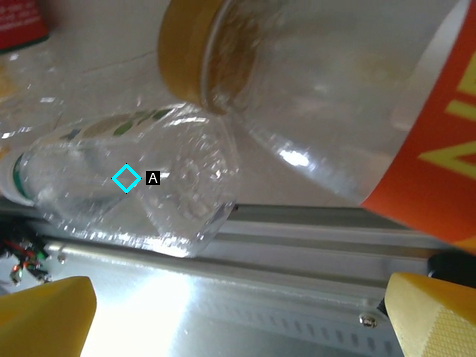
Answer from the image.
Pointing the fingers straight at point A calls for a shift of 4.7 cm to the left and 1.9 cm up.
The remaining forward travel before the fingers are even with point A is 4.1 cm.
